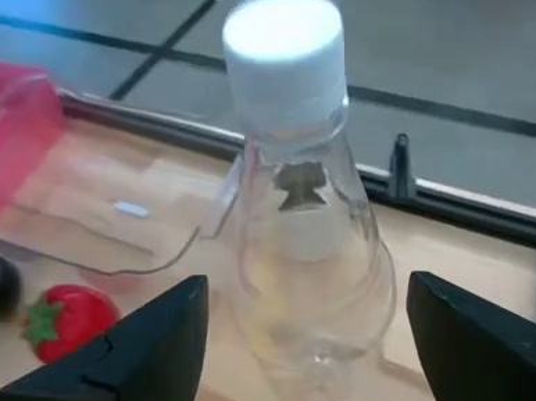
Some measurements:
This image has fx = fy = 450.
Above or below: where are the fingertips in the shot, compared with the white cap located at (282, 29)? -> below
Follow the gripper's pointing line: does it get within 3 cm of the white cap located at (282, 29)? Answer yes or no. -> no
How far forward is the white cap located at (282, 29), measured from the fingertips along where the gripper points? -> 2.1 cm
